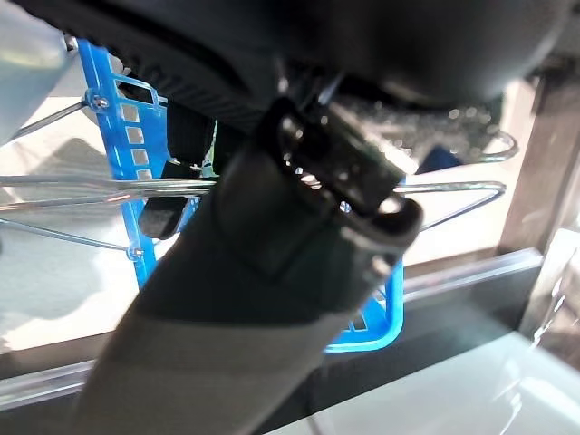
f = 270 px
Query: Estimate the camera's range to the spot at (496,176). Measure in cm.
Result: 86.3 cm.
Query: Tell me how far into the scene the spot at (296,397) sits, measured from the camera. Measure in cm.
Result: 66.6 cm.
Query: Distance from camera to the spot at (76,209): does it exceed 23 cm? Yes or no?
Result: Yes.
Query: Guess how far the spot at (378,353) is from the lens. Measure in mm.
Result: 725 mm.
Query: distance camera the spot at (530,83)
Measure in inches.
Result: 31.1 in.
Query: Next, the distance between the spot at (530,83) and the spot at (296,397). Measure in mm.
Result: 1079 mm.
